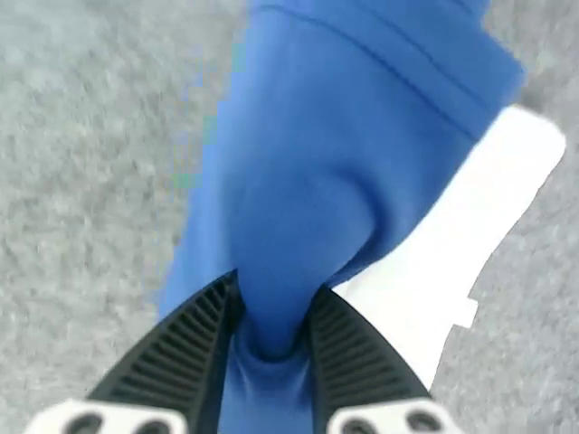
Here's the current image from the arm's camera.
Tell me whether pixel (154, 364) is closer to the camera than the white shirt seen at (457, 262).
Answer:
Yes
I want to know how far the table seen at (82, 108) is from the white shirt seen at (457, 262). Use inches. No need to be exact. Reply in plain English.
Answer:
The table seen at (82, 108) and the white shirt seen at (457, 262) sit about 9 inches from each other.
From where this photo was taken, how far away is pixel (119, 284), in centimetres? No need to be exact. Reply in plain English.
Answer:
Along the camera's viewing axis, pixel (119, 284) is 24 centimetres out.
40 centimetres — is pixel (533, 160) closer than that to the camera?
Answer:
Yes
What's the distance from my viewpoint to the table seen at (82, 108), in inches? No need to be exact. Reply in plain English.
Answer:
The camera sees the table seen at (82, 108) at a depth of 9 inches.
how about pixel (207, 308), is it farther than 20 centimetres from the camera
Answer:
No
